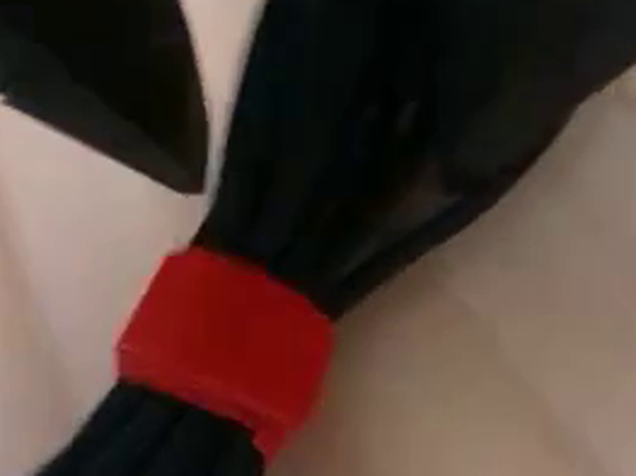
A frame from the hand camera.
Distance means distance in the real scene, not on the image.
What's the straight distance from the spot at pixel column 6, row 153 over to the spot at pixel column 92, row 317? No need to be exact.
0.04 m
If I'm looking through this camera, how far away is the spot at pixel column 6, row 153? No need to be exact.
0.15 m
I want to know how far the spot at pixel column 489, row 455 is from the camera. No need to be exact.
0.10 m
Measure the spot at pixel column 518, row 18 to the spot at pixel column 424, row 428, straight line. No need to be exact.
0.06 m
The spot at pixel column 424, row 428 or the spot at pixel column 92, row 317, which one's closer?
the spot at pixel column 424, row 428
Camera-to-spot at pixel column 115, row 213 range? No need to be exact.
0.14 m
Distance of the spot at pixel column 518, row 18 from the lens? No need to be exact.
0.06 m
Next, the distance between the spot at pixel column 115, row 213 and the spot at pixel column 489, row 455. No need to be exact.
0.07 m
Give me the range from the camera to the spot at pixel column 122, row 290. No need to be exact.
0.13 m
